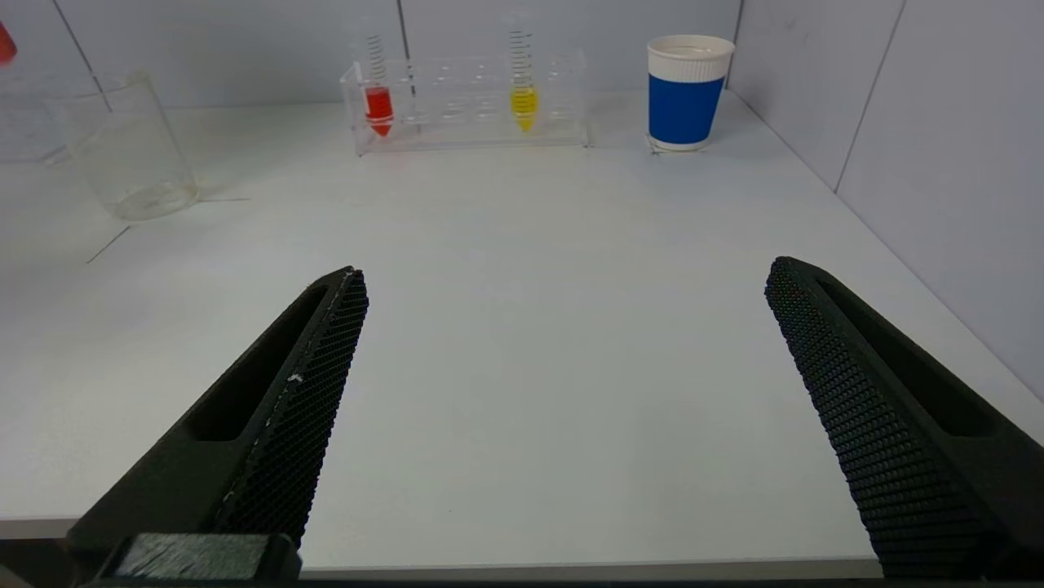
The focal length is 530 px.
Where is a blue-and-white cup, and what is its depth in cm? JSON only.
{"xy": [690, 58], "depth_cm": 45.5}
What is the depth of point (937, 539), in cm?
7.2
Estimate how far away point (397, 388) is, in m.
0.289
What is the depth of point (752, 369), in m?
0.290
